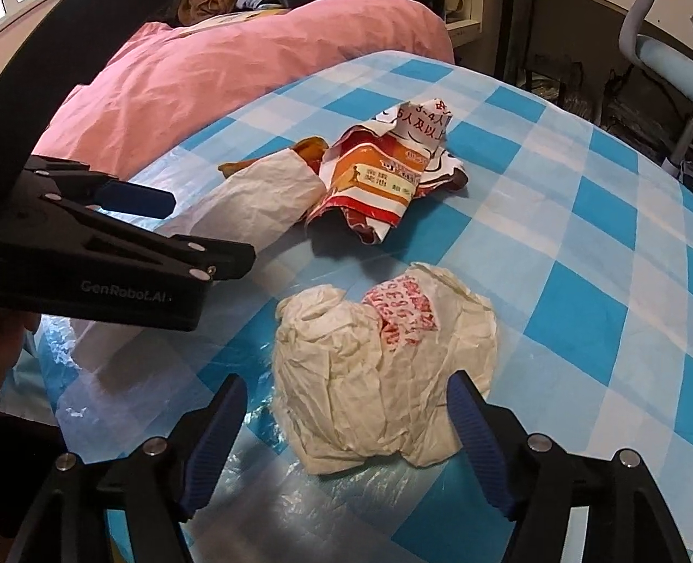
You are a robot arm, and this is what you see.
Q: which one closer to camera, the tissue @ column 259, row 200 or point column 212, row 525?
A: Between point column 212, row 525 and the tissue @ column 259, row 200, the nearer to the camera turns out to be point column 212, row 525.
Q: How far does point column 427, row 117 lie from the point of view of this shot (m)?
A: From the lens, point column 427, row 117 is about 0.21 m away.
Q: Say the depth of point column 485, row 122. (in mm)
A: Point column 485, row 122 lies at roughly 260 mm from the camera.
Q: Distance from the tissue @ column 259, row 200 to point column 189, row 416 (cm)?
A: Point column 189, row 416 and the tissue @ column 259, row 200 are 12 cm apart.
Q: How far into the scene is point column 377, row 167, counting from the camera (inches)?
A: From where the picture was taken, point column 377, row 167 is about 7 in away.
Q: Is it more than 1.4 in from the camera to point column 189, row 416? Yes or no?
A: yes
